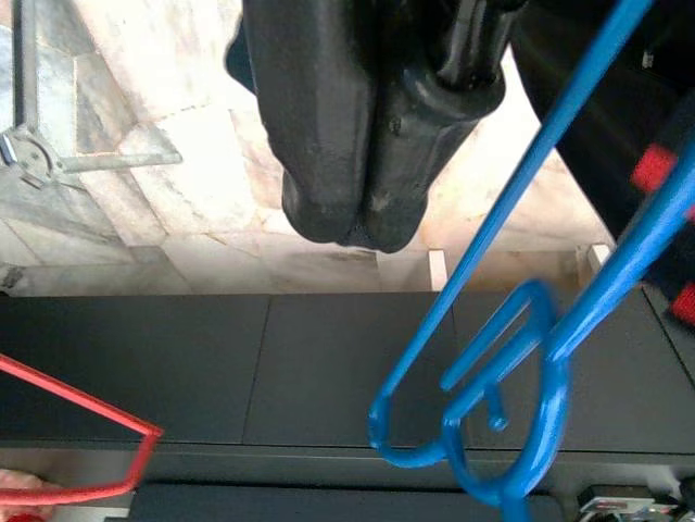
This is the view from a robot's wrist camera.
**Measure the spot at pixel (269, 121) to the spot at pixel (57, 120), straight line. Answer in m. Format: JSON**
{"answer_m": 0.941}

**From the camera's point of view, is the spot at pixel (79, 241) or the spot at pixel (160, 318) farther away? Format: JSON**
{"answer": "spot at pixel (79, 241)"}

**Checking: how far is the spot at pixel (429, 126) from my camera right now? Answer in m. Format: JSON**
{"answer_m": 0.061}

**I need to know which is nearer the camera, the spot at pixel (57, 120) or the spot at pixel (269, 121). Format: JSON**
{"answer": "spot at pixel (269, 121)"}

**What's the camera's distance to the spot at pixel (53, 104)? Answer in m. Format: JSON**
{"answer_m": 0.781}

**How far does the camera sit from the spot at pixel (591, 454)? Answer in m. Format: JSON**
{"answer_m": 0.558}

